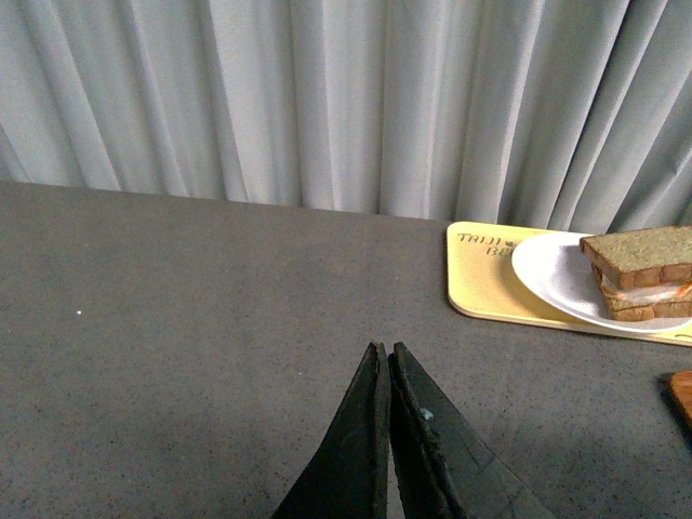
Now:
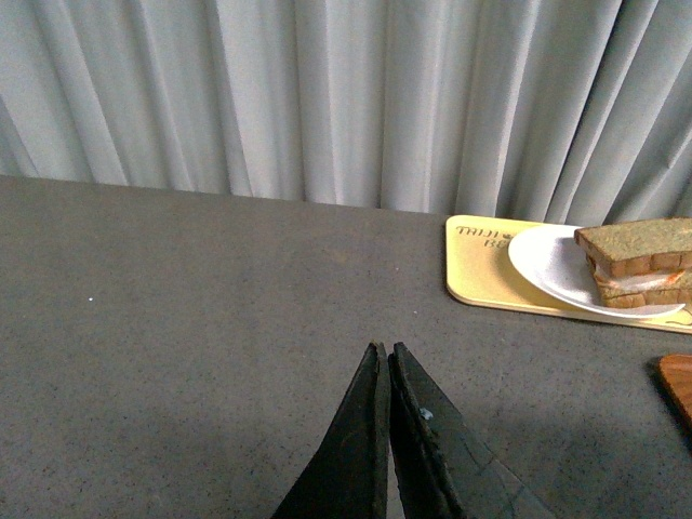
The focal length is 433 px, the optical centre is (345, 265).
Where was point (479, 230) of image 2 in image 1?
[481, 238]
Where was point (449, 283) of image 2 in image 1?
[450, 294]
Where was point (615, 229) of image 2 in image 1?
[622, 238]
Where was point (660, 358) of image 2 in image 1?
[671, 374]
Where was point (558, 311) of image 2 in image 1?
[563, 324]
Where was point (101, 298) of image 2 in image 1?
[90, 311]
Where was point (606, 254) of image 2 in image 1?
[613, 265]
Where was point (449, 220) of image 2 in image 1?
[450, 226]
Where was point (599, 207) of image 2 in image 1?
[603, 215]
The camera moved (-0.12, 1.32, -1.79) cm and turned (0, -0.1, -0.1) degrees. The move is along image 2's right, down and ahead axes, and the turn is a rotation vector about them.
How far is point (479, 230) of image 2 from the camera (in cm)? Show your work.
Match in image 1: (481, 238)
Lens distortion: small
With the camera's turn undone = (481, 238) rotated by (0, 0.1, 0.1) degrees = (482, 238)
Disparity in y = 238 - 230 = 8 px, too small to triangulate
Estimated depth ≈ 67.3 cm
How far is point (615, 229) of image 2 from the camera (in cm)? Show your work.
Match in image 1: (622, 238)
Lens distortion: small
With the camera's turn undone = (622, 238) rotated by (0, 0.1, 0.1) degrees = (623, 238)
Disparity in y = 238 - 229 = 9 px, too small to triangulate
Estimated depth ≈ 52.6 cm
